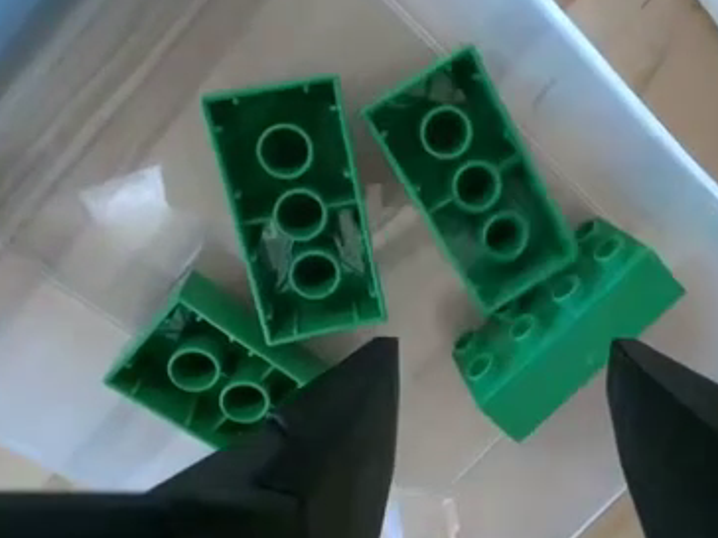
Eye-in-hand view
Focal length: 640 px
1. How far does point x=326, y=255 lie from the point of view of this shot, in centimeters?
16.3 centimeters
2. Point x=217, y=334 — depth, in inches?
7.0 inches
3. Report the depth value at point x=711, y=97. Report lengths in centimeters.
18.4 centimeters
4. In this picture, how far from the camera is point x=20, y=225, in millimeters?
184 millimeters
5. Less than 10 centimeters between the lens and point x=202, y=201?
no
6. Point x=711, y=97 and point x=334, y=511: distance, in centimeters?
18.1 centimeters
